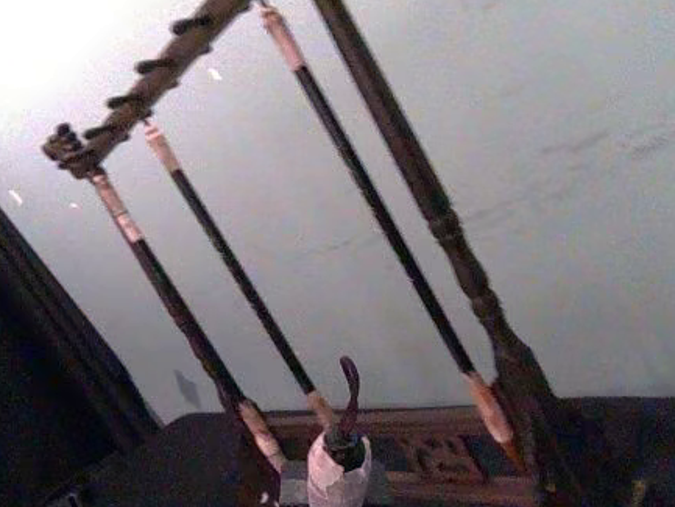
When the spot at (624, 10) and the spot at (45, 432) are compared by camera distance, the farther is the spot at (45, 432).
Of the spot at (148, 387) and the spot at (465, 28), the one in front from the camera's view is the spot at (465, 28).
The distance between the camera and the spot at (418, 120) comes out to 43.5 centimeters.
Comparing the spot at (114, 195) with the spot at (278, 275), the nearer to the camera is the spot at (114, 195).
